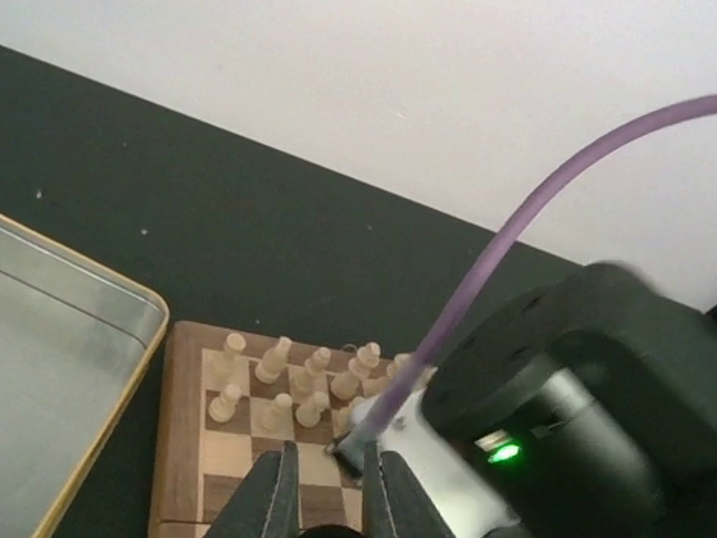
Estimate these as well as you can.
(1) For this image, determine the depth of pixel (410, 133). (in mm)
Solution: ~703 millimeters
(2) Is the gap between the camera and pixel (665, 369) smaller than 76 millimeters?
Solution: No
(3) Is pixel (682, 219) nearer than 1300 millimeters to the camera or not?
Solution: Yes
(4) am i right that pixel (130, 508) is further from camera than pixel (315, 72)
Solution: No
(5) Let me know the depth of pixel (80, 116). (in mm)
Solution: ~551 millimeters
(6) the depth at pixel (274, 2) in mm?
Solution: ~586 millimeters
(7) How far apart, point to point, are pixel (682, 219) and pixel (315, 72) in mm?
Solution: ~539 millimeters
